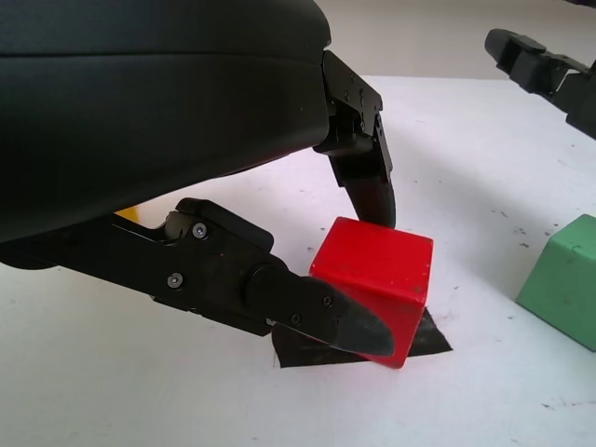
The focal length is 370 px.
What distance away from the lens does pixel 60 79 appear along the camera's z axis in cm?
4.7

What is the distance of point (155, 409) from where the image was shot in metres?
0.144

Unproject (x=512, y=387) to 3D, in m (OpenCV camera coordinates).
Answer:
(0.096, 0.075, 0.162)

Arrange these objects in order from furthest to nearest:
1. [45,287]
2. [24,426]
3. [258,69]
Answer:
[45,287]
[24,426]
[258,69]

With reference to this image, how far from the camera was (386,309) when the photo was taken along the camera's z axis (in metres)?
0.150

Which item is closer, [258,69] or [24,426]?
[258,69]

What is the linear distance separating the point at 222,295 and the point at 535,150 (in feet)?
1.452

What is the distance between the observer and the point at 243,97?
2.52 inches

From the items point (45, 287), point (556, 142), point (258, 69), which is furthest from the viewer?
point (556, 142)

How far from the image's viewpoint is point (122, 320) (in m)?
0.178

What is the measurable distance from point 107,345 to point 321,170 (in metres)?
0.218

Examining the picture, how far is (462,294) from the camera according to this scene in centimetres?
21.0

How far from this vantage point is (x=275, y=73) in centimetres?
6.9

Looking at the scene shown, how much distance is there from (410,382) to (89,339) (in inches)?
5.82

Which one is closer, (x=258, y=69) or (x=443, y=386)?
(x=258, y=69)

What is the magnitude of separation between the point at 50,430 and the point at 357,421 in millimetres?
116

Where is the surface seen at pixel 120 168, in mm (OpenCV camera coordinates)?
(-25, -7, 52)

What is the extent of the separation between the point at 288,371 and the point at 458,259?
0.456ft

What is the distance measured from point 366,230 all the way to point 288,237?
0.076 m

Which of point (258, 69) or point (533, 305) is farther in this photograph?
point (533, 305)

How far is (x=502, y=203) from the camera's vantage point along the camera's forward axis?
0.303 m

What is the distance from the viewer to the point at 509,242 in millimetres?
258

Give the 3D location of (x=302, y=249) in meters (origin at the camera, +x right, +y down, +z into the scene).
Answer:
(0.003, 0.018, 0.233)
